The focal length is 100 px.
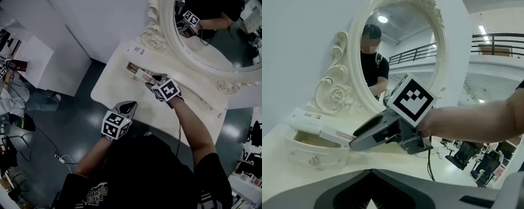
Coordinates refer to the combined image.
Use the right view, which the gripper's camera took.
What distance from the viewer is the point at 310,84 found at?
30.0 centimetres

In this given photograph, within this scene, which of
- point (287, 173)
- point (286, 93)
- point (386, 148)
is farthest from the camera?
point (386, 148)

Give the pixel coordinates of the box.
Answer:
(335, 137)

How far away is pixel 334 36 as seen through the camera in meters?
0.311

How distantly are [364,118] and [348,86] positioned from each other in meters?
0.154

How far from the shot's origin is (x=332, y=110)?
341 millimetres

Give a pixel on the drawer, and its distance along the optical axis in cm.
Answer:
(311, 151), 16.8 cm

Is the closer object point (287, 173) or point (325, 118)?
point (287, 173)

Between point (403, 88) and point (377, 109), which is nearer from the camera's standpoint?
point (403, 88)

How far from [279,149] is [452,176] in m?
0.754

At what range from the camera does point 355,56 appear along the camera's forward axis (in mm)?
342

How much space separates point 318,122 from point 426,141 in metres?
0.314

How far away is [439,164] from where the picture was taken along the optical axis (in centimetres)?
50.8

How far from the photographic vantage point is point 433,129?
0.216m

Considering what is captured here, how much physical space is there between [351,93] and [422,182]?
36.9 centimetres

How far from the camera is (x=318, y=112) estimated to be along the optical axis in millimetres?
313

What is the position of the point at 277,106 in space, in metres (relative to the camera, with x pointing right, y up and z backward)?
(-0.444, 0.016, -0.236)

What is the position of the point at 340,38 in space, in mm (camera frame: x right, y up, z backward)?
(-173, 246, -305)

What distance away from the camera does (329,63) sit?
319mm
